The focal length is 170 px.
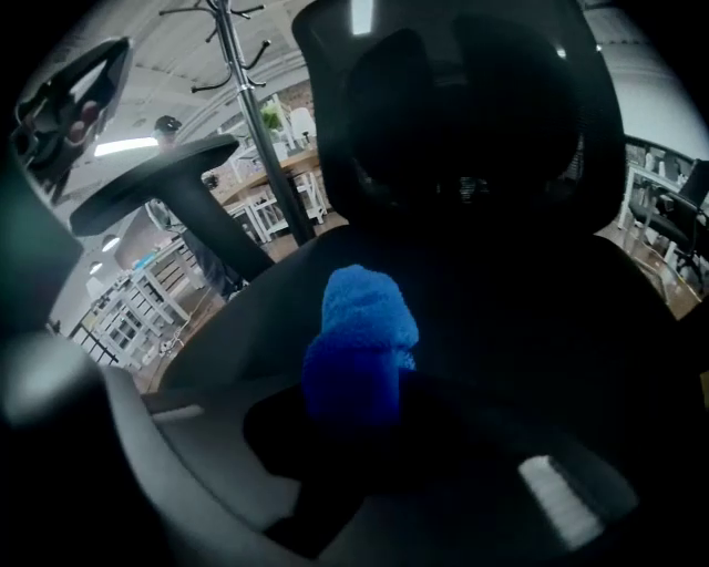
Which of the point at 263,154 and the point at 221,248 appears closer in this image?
the point at 221,248

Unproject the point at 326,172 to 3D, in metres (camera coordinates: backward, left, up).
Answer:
(-0.262, 0.052, 0.193)

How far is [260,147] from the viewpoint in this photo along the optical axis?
0.355 metres

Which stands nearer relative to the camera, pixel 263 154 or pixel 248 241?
pixel 248 241

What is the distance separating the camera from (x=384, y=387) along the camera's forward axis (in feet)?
0.214

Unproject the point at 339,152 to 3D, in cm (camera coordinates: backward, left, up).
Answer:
(-22.6, 2.6, 20.5)

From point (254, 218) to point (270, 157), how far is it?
267.9 centimetres

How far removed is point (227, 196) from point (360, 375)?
2.813 ft

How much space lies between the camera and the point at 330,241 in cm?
28.0

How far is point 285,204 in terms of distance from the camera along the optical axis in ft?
1.518

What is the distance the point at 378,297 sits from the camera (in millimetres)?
85

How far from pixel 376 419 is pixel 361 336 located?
0.038 metres

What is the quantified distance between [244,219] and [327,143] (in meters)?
3.054

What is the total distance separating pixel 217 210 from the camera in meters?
0.184

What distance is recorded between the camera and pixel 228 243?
204mm

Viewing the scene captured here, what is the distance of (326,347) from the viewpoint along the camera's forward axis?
0.229 ft

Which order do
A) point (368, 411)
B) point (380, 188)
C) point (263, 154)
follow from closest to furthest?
point (368, 411) < point (380, 188) < point (263, 154)

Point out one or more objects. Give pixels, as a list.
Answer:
- coat stand [246, 79]
